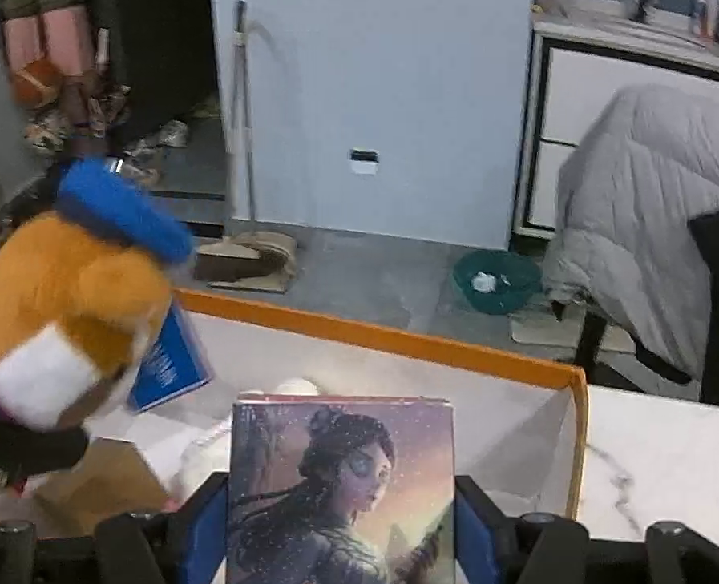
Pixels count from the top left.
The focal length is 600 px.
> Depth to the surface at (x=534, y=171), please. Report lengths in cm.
178.1 cm
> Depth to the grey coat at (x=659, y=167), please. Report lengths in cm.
71.1 cm
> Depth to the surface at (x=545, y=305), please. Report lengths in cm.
174.6 cm
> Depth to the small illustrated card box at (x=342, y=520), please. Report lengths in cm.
12.3 cm
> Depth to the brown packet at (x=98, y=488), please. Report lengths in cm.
29.7 cm
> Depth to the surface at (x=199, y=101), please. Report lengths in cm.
326.6 cm
